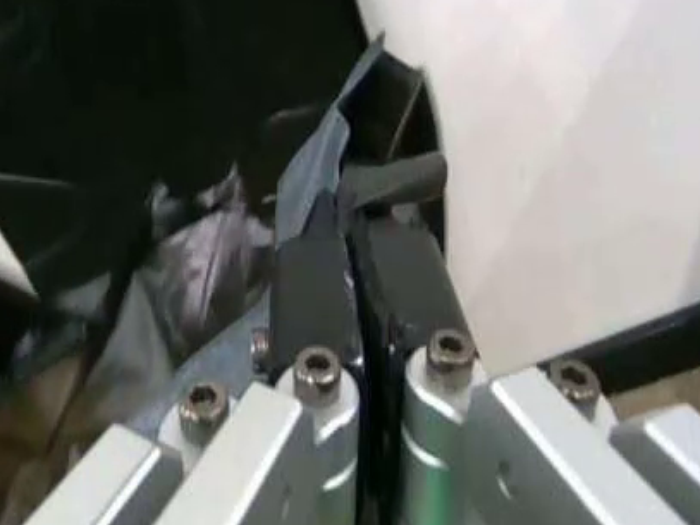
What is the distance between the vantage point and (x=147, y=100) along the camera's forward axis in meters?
0.383

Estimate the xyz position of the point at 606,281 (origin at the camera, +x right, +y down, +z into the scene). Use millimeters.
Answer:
(220, 11, 516)

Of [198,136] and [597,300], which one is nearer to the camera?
[198,136]

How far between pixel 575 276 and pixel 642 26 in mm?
163

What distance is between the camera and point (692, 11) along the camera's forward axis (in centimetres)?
42.4

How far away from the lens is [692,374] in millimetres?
552

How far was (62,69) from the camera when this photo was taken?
36.6 cm

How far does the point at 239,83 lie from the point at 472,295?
25.3 cm

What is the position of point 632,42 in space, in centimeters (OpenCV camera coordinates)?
(20.6, -12.2, 43.0)

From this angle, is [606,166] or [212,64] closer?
[212,64]

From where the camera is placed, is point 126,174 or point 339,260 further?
point 126,174

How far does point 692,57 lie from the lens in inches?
17.23

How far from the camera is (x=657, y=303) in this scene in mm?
531

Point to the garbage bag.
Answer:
[324, 166]

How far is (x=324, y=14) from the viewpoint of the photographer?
357 millimetres

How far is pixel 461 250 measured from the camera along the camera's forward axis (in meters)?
0.493

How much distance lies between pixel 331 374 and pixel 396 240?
0.126ft

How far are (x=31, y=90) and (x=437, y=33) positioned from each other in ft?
0.970
